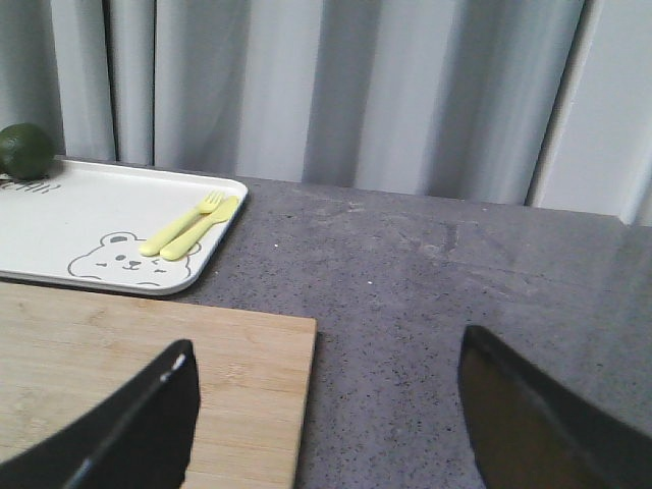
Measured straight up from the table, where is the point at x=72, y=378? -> 17 millimetres
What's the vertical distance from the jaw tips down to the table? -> 192 millimetres
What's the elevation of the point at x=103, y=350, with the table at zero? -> 18 millimetres
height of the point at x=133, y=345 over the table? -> 17 millimetres
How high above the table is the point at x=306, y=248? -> 0 millimetres
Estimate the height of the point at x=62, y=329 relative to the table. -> 18 millimetres
